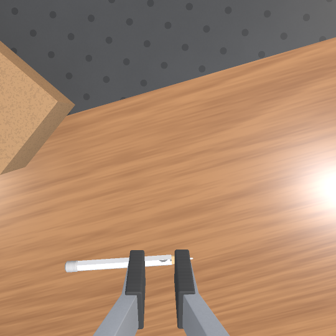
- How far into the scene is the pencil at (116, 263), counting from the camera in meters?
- About 0.205 meters.
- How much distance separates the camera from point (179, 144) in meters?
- About 0.201 meters.
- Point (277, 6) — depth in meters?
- About 0.189 meters.
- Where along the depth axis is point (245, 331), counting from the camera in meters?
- About 0.220 meters.
